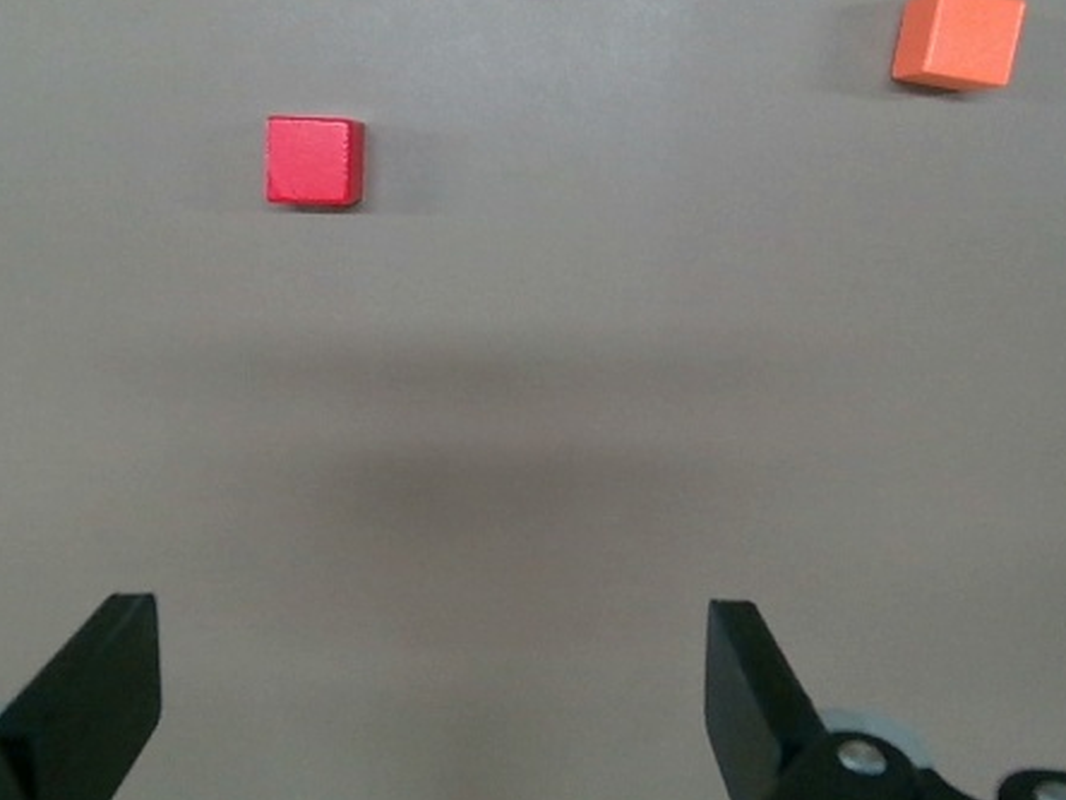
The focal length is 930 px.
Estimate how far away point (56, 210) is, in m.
0.586
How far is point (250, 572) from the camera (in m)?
0.617
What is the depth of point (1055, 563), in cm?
60.7
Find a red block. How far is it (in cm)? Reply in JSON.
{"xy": [313, 162], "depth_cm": 53.3}
